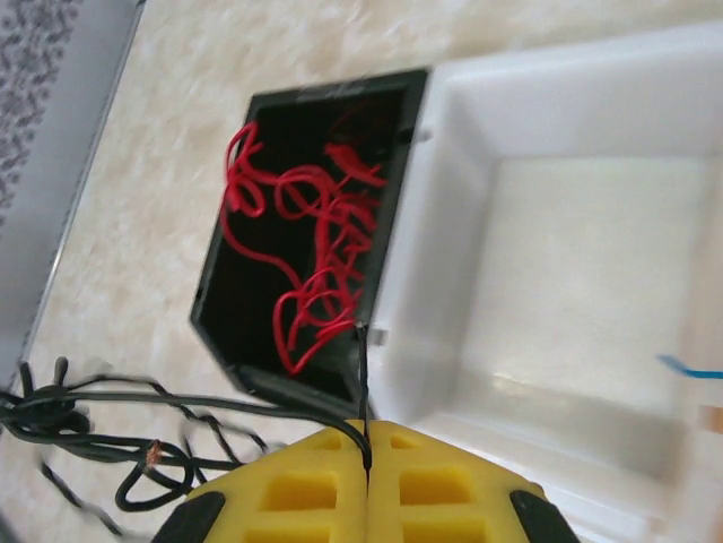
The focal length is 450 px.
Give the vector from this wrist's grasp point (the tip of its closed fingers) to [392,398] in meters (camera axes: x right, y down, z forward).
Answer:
(0.012, 0.016, 0.095)

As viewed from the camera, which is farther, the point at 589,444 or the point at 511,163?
the point at 511,163

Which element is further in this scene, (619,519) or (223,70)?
(223,70)

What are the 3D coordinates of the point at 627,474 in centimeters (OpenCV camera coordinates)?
(11.3, 8.4, 18.7)

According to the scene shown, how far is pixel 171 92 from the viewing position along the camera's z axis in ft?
1.585

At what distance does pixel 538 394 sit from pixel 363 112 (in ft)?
0.542

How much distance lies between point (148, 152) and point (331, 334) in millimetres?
362

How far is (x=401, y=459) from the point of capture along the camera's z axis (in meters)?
0.073

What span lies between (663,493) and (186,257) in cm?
37.1

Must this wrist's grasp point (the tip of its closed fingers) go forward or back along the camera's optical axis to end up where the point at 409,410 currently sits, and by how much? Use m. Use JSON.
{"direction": "forward", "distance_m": 0.109}

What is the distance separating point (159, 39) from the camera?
52.6 cm

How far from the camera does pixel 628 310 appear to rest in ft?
0.664

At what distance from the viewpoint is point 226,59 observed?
0.436m

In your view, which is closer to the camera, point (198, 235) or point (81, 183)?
point (198, 235)

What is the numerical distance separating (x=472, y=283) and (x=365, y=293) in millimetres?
77

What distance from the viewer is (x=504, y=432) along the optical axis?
0.219 metres

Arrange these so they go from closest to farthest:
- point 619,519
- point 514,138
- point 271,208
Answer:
1. point 619,519
2. point 514,138
3. point 271,208

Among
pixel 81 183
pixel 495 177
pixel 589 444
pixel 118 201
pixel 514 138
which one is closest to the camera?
pixel 589 444

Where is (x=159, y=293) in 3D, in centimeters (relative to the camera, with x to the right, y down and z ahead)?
(-18.7, 1.6, 40.9)

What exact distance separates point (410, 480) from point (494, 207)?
0.200m

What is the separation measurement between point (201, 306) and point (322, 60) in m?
0.228

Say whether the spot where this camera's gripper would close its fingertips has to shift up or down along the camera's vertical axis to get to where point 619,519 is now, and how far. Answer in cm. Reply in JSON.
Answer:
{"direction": "down", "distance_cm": 5.0}

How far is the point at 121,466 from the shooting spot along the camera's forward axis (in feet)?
1.257

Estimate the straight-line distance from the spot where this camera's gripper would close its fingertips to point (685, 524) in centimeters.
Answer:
11.2

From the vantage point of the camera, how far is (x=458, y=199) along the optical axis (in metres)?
0.211

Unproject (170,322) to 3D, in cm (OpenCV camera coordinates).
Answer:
(-16.9, 4.1, 39.1)

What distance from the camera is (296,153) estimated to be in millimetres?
272
